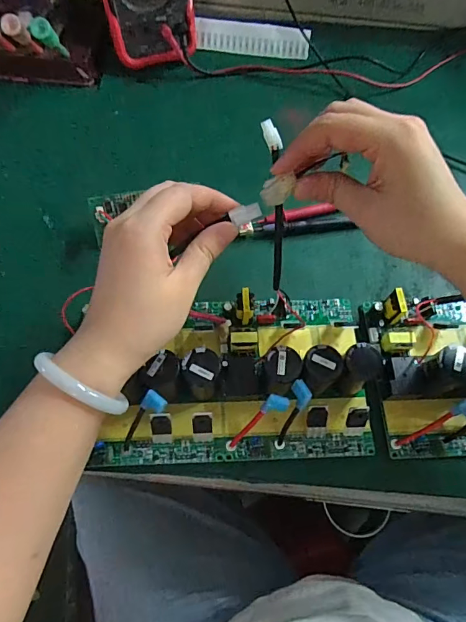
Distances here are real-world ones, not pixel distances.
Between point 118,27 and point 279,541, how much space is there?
24.93 inches

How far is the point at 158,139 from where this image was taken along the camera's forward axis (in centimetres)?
48.6

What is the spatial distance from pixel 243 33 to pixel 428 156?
15.77 inches

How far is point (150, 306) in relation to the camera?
0.820 ft

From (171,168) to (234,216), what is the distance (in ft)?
0.739

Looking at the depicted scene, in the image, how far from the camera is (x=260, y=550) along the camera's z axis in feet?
1.695

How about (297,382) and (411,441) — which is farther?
(411,441)

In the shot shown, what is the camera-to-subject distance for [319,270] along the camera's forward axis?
0.415 m

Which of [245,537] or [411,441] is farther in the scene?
[245,537]

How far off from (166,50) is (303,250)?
29.1cm

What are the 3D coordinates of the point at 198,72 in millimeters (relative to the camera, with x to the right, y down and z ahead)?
(-42, -289, 515)

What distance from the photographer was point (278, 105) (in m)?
0.530

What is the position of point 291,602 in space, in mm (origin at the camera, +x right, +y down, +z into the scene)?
(56, 279, 407)

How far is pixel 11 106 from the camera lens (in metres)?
0.481

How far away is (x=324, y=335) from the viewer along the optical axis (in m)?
0.384

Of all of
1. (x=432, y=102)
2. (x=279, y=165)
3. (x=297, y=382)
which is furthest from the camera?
(x=432, y=102)

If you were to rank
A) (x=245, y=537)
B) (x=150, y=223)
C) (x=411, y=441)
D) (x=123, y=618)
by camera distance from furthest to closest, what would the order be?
(x=245, y=537) > (x=123, y=618) > (x=411, y=441) > (x=150, y=223)

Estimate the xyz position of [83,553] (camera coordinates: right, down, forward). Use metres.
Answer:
(-0.192, 0.312, 0.546)

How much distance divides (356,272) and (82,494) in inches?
17.54

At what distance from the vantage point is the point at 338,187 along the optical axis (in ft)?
0.895

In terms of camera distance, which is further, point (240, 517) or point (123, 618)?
point (240, 517)

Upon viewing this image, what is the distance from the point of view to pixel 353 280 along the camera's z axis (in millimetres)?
410

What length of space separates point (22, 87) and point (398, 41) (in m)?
0.458
